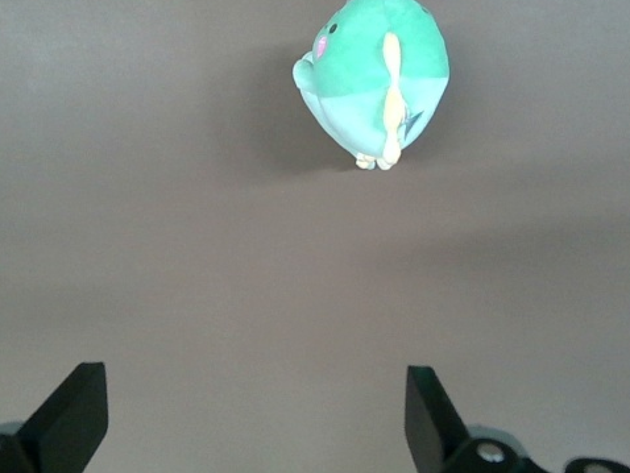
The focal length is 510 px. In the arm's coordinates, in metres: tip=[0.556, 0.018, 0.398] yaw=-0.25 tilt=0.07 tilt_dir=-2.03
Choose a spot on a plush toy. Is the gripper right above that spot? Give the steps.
Plush toy: pixel (372, 78)
Going straight down, the gripper lands at: (286, 180)
Gap right in the image ~ 0.067 m
Gap up in the image ~ 0.103 m
Image right, in the arm's axes = (cos(yaw), sin(yaw)) = (cos(-0.25), sin(-0.25)) = (0.969, -0.247)
Image up, in the arm's axes = (-sin(yaw), cos(yaw)) = (0.247, 0.969)
Move = gap right * image right + gap up * image up = 0.067 * (0.969, -0.247) + 0.103 * (0.247, 0.969) = (0.090, 0.083) m
New position = tip + move = (0.556, 0.018) + (0.090, 0.083) = (0.646, 0.101) m
Distance to move = sqrt(0.090**2 + 0.083**2) = 0.122 m
Lined up (within 0.02 m)? 0.122 >= 0.02, so no
